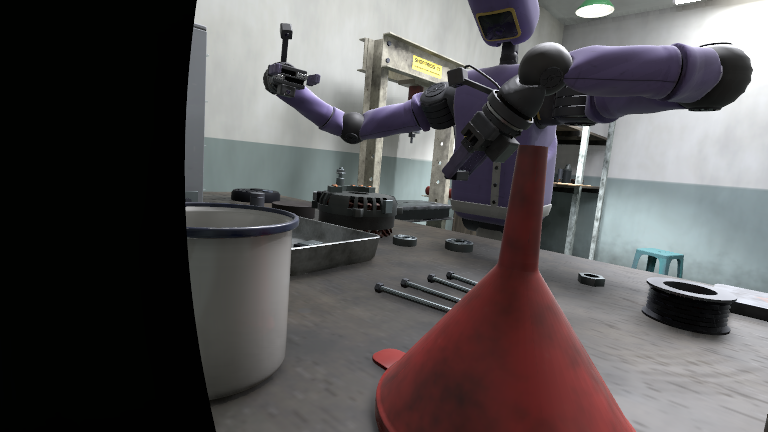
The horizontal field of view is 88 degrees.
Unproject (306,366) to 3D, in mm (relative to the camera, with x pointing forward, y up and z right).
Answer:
(216, -82, -42)

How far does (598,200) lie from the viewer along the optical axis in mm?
4145

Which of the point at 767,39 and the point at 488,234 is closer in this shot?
the point at 488,234

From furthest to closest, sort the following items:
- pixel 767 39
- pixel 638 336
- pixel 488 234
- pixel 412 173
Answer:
pixel 767 39 → pixel 412 173 → pixel 488 234 → pixel 638 336

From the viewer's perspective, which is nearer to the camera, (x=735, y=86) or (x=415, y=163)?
(x=735, y=86)

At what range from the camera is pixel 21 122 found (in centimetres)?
6.5

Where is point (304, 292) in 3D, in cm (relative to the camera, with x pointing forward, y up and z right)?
(33.5, -6.4, -6.7)

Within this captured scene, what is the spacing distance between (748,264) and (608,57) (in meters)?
4.243

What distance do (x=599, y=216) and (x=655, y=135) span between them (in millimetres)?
934

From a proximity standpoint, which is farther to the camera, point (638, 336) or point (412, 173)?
point (412, 173)

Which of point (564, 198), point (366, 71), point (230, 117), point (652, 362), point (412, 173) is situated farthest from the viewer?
point (564, 198)

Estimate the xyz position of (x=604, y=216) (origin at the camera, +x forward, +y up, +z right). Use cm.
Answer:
(425.5, -0.5, 236.0)

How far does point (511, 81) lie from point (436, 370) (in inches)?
18.19

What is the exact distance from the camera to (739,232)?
3.516 m

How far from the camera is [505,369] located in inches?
5.88

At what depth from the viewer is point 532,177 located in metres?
0.164

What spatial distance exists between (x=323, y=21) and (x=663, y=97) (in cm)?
204.6

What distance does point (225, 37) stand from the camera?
5.991 feet

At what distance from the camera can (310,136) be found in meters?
2.241

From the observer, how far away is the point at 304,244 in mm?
431

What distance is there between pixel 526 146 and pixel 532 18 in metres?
0.747

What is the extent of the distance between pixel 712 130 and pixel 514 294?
4.606 metres

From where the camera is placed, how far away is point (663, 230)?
3899mm
